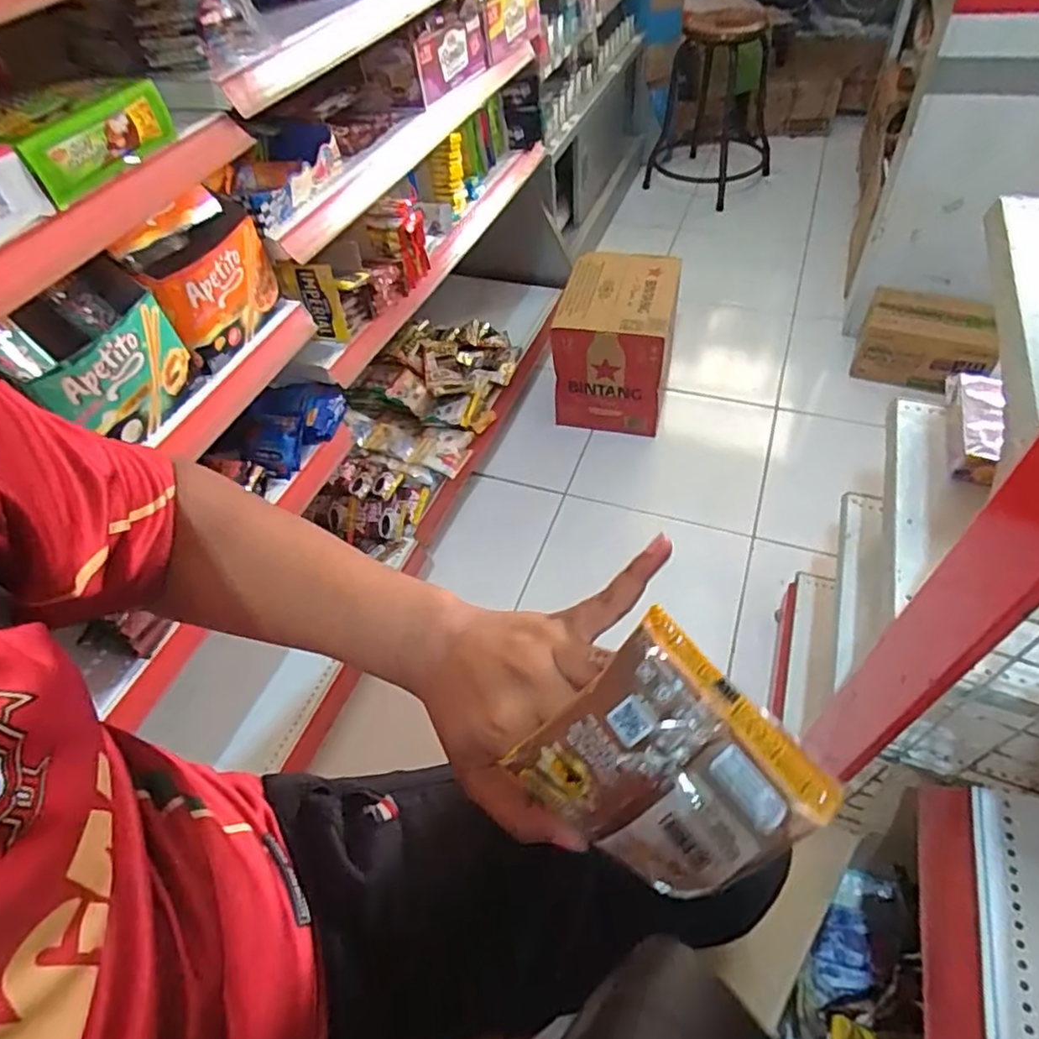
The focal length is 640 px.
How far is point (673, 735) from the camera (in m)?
0.245
